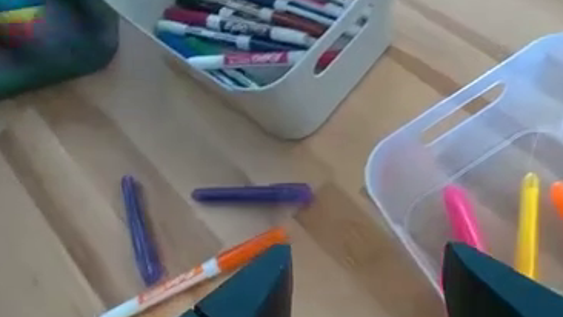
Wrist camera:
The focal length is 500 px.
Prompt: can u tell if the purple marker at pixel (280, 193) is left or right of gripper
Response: The purple marker at pixel (280, 193)? left.

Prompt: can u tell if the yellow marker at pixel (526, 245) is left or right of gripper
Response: The yellow marker at pixel (526, 245)? right.

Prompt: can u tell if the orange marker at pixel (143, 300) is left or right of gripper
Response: The orange marker at pixel (143, 300)? left.

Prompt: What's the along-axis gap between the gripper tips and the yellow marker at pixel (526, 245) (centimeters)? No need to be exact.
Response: The yellow marker at pixel (526, 245) is 16 centimeters ahead.

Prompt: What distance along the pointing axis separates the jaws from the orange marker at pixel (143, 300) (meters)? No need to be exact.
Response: 0.18 meters or so.

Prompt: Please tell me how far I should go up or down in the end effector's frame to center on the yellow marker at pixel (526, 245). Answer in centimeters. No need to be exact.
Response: The up/down offset of the yellow marker at pixel (526, 245) from the tool axis, in the gripper's frame, is 8 centimeters down.

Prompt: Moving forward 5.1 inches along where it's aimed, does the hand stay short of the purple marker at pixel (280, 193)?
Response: Yes.

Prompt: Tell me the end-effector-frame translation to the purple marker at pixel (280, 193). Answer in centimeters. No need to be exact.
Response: The hand-frame displacement from the fingertips to the purple marker at pixel (280, 193) is 4 centimeters left, 7 centimeters down and 22 centimeters forward.

